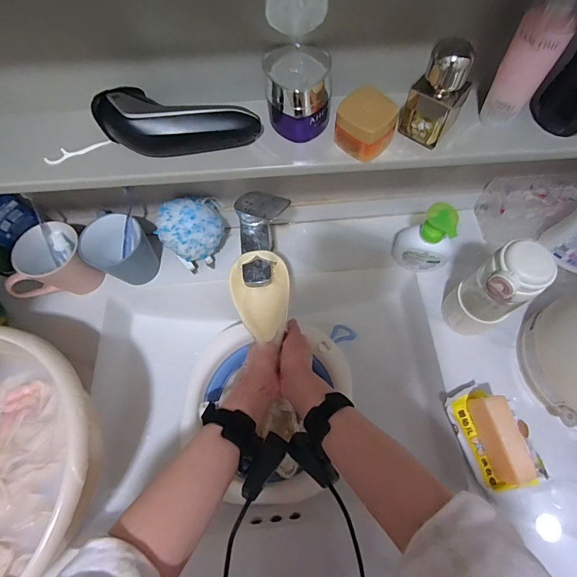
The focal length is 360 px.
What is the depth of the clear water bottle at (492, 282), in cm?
48.9
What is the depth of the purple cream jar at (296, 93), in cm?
37.2
